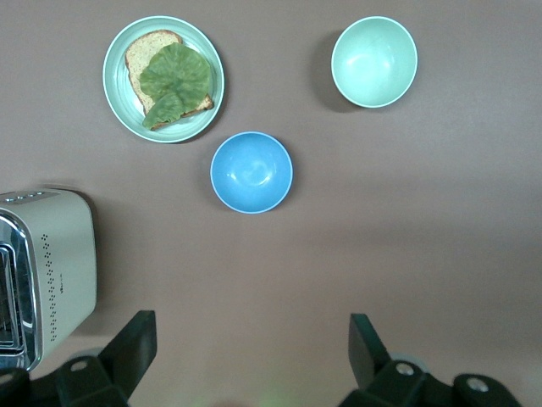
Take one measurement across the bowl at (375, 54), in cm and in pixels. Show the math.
Actual size ≈ 13.4 cm
Edges: (331, 61), (417, 61)
Size in pixels = 417 - 331 = 86 px
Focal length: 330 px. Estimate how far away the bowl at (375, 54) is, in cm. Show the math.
Distance from the camera = focal length × actual size / size in pixels = 330 × 13.4 / 86 = 51.4 cm
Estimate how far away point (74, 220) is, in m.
0.533
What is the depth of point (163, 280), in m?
0.629
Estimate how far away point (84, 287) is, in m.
0.562
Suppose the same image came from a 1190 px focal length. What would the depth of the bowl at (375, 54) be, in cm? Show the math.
Distance from the camera = focal length × actual size / size in pixels = 1190 × 13.4 / 86 = 185.4 cm
